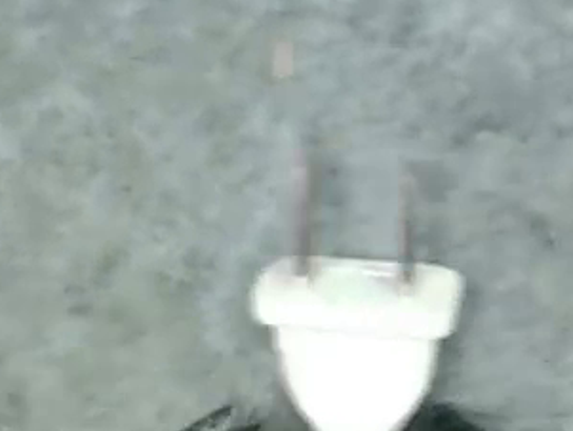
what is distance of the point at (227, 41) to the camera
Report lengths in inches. Roughly 4.1 inches from the viewpoint.
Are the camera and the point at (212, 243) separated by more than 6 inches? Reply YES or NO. NO
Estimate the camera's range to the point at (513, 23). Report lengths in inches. About 3.8 inches from the camera.
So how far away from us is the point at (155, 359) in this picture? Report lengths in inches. Around 4.8 inches.
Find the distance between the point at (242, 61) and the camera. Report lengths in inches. 4.1 inches or so.
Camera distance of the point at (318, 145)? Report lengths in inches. Maybe 4.2 inches.
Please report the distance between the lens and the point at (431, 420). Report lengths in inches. 4.4 inches or so.
